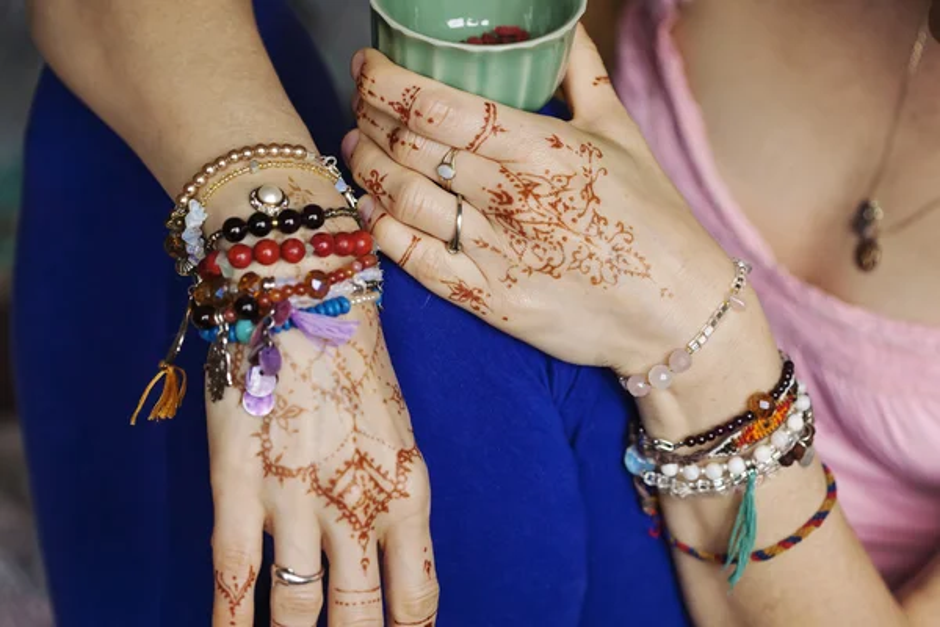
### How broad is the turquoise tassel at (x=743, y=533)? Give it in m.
0.01 m.

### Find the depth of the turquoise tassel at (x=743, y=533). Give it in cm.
57 cm.

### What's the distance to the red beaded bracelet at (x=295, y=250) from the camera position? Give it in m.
0.49 m.

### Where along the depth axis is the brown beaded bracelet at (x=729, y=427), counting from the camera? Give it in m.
0.56 m.

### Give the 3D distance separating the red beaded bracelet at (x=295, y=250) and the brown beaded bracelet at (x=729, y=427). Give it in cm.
19 cm.

